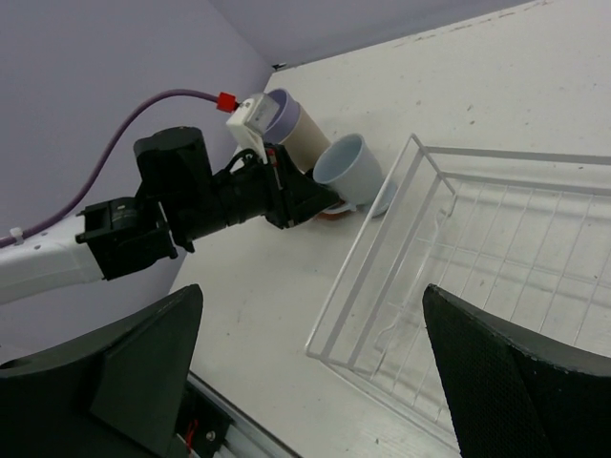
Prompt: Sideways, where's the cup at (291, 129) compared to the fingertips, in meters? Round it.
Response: 0.03 m to the left

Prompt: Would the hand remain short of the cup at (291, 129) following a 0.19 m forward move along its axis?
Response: Yes

